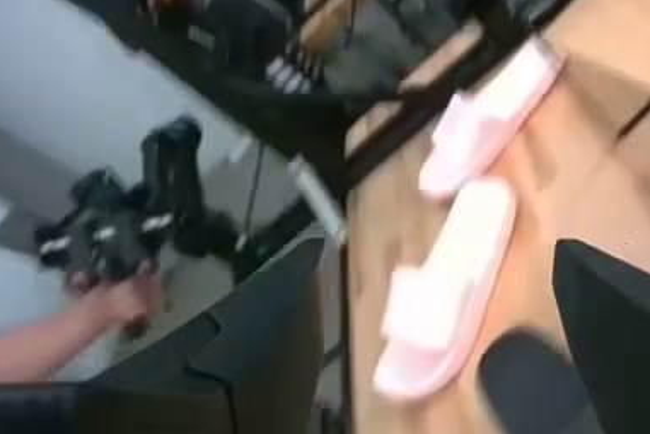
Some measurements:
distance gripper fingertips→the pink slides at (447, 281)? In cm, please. 43.4
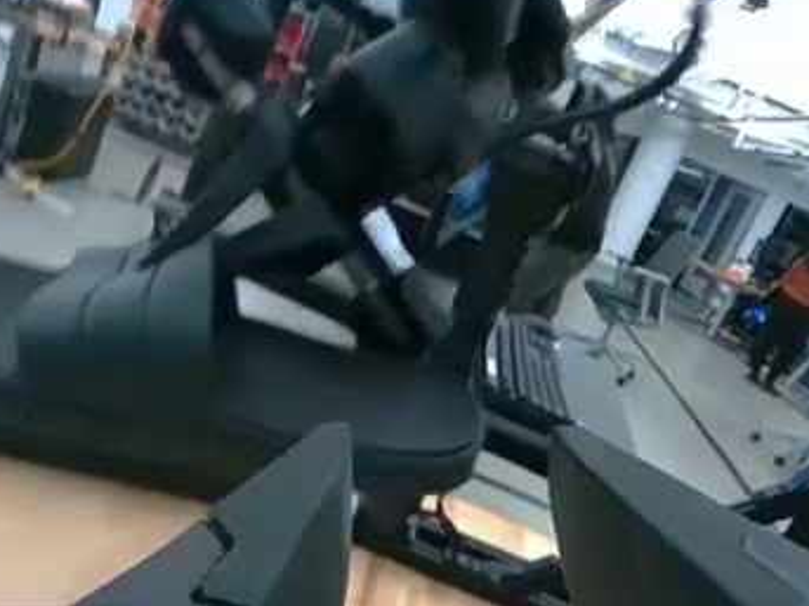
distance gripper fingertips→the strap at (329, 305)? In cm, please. 26.6
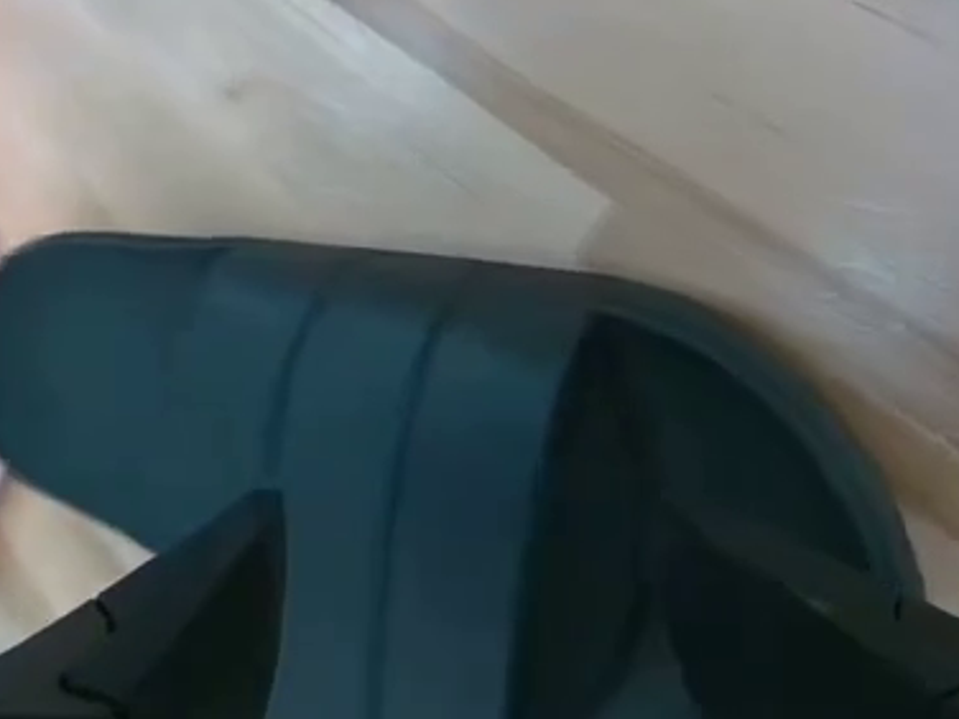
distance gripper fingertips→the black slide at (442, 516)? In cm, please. 2.7
